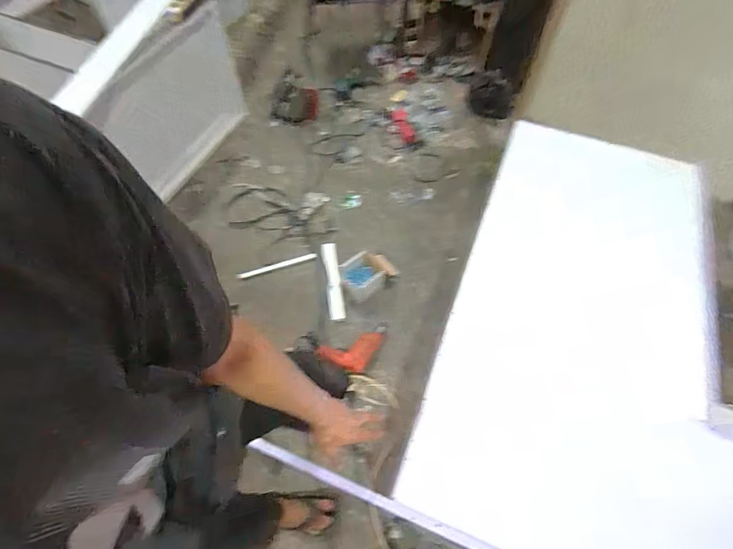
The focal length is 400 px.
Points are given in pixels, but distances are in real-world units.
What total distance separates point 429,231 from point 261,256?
73.2 centimetres

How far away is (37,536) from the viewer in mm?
209

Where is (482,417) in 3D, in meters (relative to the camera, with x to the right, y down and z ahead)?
(0.333, 0.410, 1.143)

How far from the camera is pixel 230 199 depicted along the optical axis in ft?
6.07

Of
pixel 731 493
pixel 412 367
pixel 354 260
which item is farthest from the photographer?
pixel 354 260

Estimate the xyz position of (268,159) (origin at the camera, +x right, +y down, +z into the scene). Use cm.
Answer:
(-48.9, -57.2, 198.5)

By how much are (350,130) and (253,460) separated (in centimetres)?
155.7

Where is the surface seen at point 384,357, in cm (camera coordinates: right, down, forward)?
(6.4, 30.1, 144.8)

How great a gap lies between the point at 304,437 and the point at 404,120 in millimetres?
1591

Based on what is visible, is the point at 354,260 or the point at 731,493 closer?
the point at 731,493

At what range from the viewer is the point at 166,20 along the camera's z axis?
164.3 centimetres

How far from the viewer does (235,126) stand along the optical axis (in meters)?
2.10

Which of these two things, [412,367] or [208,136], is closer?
[412,367]

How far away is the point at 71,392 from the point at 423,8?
2.65m

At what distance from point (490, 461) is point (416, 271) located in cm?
78.1

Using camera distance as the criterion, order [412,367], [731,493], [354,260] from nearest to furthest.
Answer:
[731,493]
[412,367]
[354,260]

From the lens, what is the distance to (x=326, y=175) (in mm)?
1868

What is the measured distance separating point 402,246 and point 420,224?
0.469 ft

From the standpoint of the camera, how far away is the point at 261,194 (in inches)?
71.85

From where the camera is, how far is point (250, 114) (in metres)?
2.08

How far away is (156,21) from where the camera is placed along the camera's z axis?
1688 millimetres

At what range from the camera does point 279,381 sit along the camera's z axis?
1.550 feet

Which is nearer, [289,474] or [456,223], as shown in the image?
[289,474]
